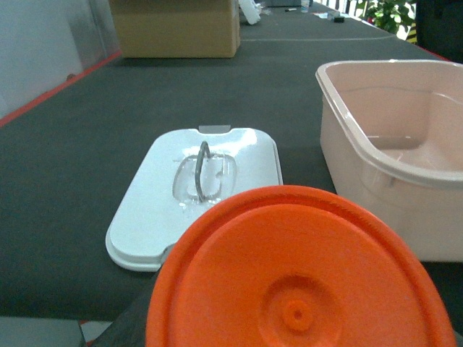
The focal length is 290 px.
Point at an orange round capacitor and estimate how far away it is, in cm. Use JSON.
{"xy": [289, 275], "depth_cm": 7.8}
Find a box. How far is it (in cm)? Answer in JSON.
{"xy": [391, 181], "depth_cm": 25.6}
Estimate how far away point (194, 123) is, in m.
0.68
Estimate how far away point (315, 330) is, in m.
0.07
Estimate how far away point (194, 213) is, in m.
0.40
